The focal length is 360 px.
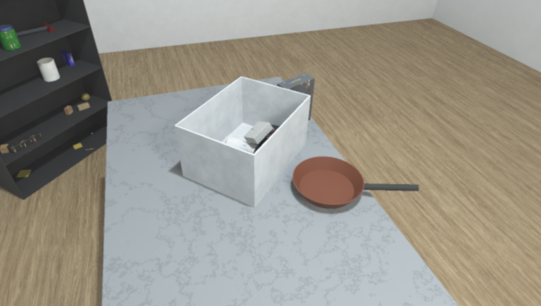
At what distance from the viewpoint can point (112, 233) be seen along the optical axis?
42.56 inches

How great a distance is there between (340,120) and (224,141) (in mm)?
1602

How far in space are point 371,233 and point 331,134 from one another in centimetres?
165.8

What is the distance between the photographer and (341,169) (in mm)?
1312

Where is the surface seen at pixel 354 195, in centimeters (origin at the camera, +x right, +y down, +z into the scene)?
(28.0, 14.2, 122.0)

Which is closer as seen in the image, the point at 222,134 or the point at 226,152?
the point at 226,152

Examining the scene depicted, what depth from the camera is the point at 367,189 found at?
1212 millimetres

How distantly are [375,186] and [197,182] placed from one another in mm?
603

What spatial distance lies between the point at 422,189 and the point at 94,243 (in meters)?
1.930

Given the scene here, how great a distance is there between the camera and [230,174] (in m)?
1.145

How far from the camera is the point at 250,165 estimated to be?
1.074 meters

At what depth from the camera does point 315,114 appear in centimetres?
292.6

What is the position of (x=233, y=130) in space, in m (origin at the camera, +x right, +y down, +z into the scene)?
(-0.157, -0.095, 1.503)

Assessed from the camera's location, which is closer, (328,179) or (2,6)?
(328,179)

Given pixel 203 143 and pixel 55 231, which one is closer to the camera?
pixel 203 143

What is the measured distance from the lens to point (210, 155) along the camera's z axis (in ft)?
3.752

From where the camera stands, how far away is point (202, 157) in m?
1.170
